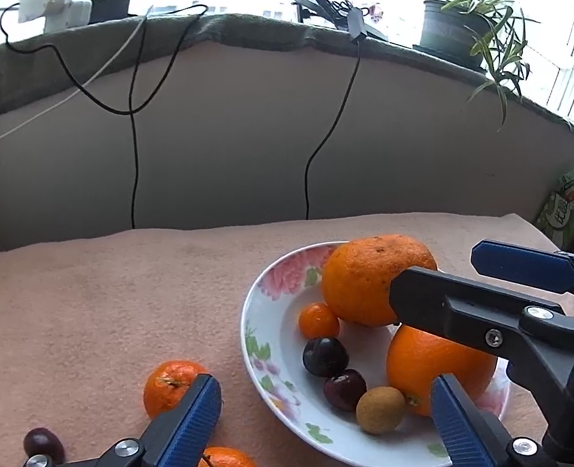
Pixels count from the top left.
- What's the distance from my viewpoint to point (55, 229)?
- ~39.4 cm
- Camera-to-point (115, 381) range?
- ~17.5 cm
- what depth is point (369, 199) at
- ~53.5 cm
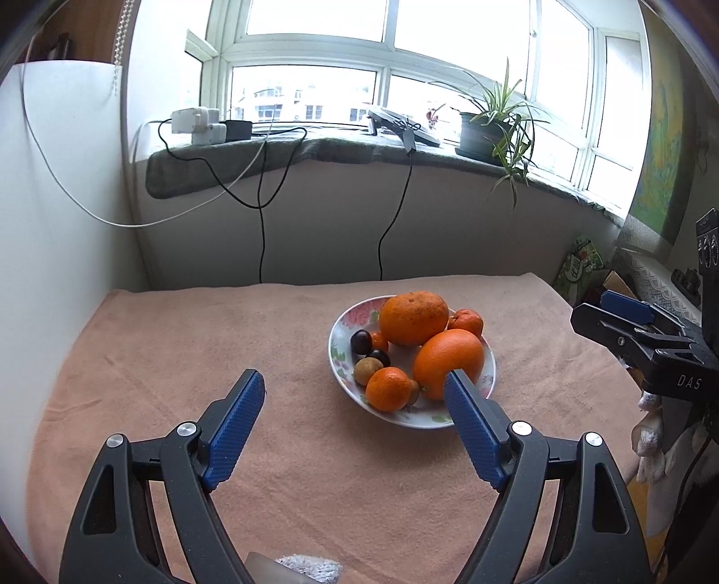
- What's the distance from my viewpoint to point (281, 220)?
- ~46.8 cm
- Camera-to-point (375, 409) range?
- ~21.4 cm
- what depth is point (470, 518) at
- ~15.6 cm
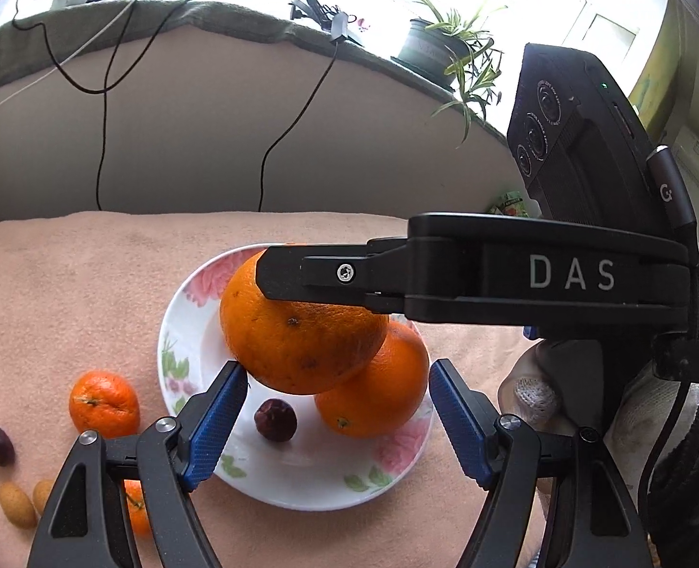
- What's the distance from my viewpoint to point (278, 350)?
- ~10.1 cm
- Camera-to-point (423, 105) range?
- ~42.3 cm
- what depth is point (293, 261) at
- ~9.4 cm
